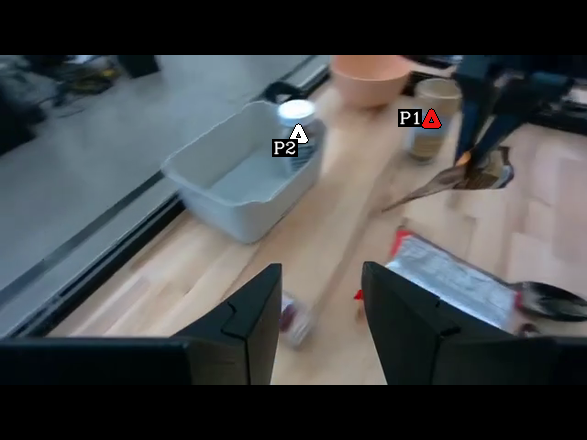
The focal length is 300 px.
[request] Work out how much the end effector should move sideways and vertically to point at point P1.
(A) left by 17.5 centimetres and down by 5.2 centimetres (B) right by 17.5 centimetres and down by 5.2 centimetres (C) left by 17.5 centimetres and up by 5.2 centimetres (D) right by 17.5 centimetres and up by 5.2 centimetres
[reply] D
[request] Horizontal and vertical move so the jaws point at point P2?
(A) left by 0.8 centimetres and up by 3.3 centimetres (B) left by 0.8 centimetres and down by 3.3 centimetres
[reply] A
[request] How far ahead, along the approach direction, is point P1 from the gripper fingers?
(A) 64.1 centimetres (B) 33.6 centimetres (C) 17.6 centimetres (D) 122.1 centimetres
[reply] B
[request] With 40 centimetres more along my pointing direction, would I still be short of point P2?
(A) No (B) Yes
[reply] A
